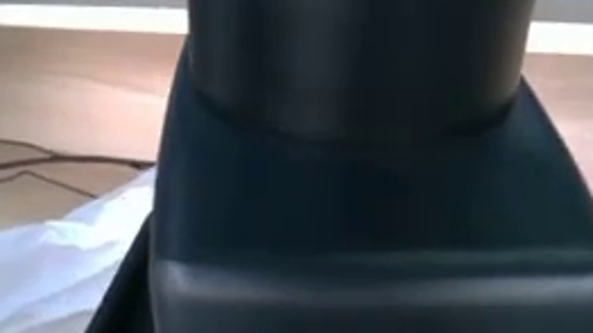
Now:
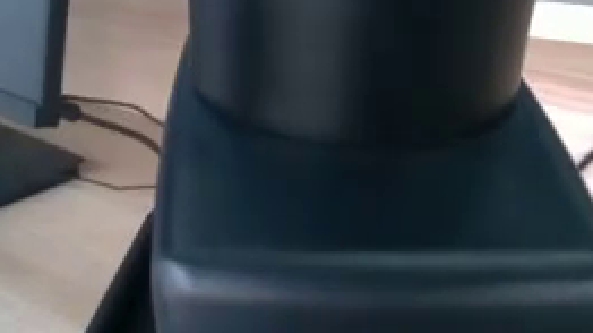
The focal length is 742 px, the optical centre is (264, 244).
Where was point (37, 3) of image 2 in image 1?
out of view
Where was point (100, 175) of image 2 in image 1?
out of view
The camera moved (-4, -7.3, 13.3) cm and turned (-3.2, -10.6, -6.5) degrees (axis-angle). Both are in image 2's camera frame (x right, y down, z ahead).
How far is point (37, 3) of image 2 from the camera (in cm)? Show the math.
In image 1: out of view, so can't triangulate
Depth by eye ≈ 44.6 cm
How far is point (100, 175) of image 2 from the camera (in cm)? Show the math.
In image 1: out of view, so can't triangulate
Depth by eye ≈ 63.9 cm
